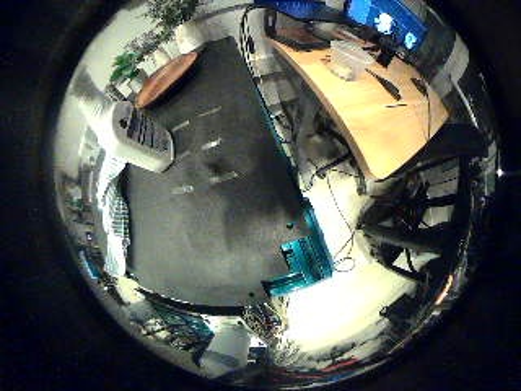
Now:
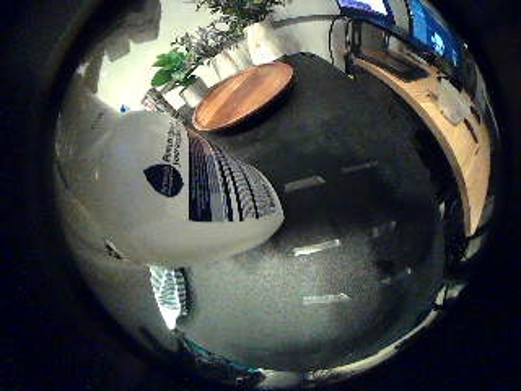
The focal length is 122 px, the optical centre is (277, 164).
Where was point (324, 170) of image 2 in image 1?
[191, 116]
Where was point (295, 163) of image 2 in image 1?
[179, 116]
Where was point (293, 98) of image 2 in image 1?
[194, 77]
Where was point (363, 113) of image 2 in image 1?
[229, 79]
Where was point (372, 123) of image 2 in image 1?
[231, 84]
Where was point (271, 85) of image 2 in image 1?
[179, 71]
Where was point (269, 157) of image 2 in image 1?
[169, 115]
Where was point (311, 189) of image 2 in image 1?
[182, 127]
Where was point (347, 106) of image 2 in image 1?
[221, 77]
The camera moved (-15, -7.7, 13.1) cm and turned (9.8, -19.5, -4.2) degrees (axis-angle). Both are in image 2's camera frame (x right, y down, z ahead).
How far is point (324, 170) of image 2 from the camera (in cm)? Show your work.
Match in image 1: (191, 116)
Lens distortion: too large to triangulate
Depth by eye ≈ 14.5 cm
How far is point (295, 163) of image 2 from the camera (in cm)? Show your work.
Match in image 1: (179, 116)
Lens distortion: too large to triangulate
Depth by eye ≈ 16.2 cm
